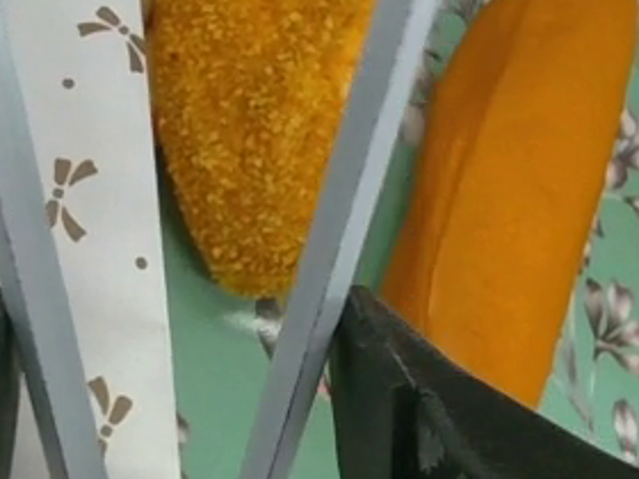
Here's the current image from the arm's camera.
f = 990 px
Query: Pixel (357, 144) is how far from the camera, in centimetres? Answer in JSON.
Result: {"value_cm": 11.9}
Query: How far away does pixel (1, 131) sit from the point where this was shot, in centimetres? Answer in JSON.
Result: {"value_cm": 10.6}
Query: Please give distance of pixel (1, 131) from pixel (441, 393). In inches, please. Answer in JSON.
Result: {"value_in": 2.2}
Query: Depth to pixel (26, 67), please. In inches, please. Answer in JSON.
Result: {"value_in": 7.9}
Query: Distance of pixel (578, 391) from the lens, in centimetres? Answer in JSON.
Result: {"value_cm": 40.0}
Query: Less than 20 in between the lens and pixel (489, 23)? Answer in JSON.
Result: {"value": true}
